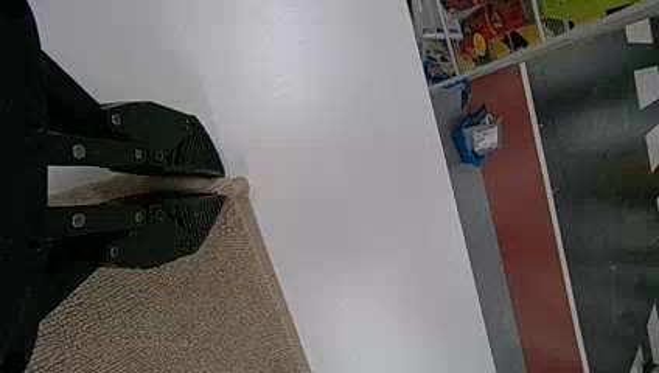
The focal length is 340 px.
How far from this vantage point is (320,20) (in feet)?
0.815

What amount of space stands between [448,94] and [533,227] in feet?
3.828

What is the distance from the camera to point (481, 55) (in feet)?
3.917

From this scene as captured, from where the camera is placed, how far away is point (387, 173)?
0.276 metres

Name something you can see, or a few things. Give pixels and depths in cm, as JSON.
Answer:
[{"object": "towel", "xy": [187, 310], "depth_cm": 18.0}]

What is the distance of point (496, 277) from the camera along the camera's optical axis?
1899 millimetres

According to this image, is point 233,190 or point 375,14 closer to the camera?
point 233,190

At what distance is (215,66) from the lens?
198 mm

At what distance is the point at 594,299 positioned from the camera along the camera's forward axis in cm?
269.7

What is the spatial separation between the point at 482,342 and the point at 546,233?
243.5 cm

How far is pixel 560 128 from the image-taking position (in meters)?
2.615

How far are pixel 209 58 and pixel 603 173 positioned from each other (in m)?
3.976

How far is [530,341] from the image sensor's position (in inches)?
82.64

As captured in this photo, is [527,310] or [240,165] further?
[527,310]

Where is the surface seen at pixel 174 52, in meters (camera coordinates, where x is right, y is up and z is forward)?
(-0.086, 0.074, 0.186)

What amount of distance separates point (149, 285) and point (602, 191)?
3907 millimetres

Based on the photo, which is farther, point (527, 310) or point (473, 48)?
point (527, 310)

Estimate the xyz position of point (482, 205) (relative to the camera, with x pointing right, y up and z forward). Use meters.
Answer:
(0.852, -0.116, 1.871)
